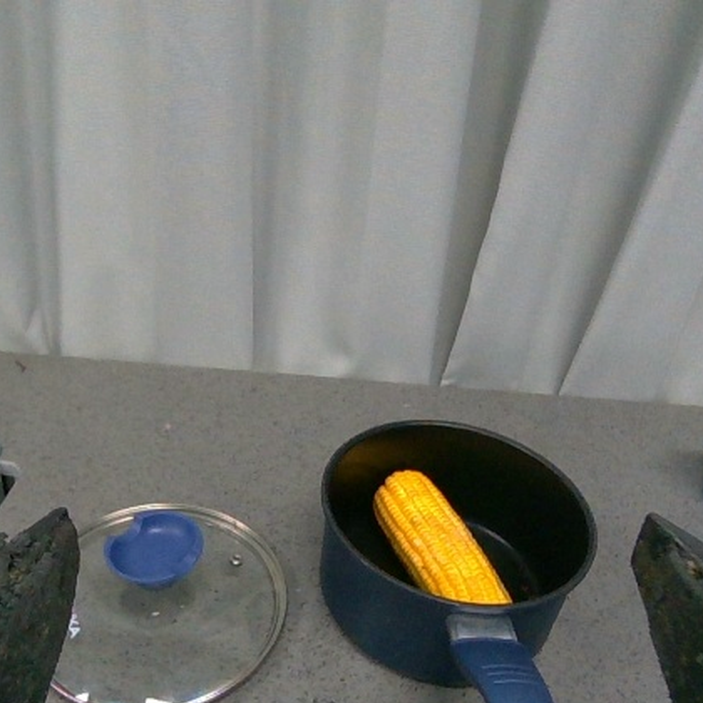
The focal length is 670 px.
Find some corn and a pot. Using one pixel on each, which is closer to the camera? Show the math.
Corn: at (432, 539), depth ≈ 42.6 cm
Pot: at (526, 511), depth ≈ 47.0 cm
Comparison: 42.6 < 47.0
Closer to the camera: corn
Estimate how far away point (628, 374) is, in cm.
68.8
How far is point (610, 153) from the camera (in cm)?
57.8
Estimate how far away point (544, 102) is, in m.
0.54
